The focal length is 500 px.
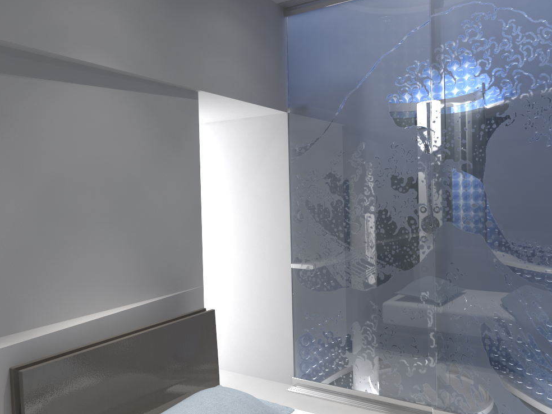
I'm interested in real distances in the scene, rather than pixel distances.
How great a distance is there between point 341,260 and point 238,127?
4.31 feet

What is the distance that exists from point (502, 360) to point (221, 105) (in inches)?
90.2

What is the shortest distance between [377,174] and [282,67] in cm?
105

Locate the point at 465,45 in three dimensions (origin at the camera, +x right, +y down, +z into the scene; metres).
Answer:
(1.10, -0.94, 2.88)

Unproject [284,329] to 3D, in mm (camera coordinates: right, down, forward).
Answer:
(60, 908, 3691)

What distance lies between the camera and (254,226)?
3.80m

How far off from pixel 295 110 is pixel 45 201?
1.98 metres

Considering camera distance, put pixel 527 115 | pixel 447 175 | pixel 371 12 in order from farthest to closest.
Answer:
pixel 371 12 → pixel 447 175 → pixel 527 115

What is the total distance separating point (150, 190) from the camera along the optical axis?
2.50m

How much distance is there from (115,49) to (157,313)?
1274 millimetres

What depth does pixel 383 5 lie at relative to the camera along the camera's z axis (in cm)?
316

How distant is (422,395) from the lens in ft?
10.2

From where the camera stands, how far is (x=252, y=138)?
3.78 metres

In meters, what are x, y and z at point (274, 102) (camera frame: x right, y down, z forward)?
(-0.01, -0.73, 3.45)

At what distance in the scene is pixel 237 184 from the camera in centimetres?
388

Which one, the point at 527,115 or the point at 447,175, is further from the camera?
the point at 447,175

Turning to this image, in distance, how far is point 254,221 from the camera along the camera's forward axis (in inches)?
150

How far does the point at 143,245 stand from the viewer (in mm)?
2460

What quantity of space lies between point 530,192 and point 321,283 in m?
1.45

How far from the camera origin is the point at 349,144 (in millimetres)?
3327

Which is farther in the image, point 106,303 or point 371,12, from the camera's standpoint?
point 371,12

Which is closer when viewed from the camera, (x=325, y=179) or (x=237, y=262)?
(x=325, y=179)

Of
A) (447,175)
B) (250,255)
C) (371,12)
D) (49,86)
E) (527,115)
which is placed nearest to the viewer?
(49,86)
